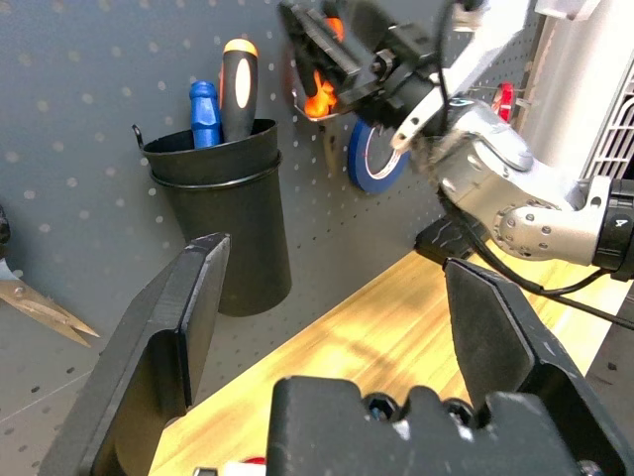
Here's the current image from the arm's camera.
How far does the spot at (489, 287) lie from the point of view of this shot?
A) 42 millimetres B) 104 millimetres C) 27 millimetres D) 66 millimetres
B) 104 millimetres
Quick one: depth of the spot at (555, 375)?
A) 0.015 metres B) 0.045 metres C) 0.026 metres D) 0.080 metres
D) 0.080 metres
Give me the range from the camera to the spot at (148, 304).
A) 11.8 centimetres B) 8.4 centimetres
B) 8.4 centimetres
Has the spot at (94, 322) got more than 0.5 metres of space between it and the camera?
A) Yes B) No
B) No
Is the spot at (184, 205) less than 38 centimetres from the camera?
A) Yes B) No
A) Yes
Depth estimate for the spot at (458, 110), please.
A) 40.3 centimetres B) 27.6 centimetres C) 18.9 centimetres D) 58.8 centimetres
B) 27.6 centimetres
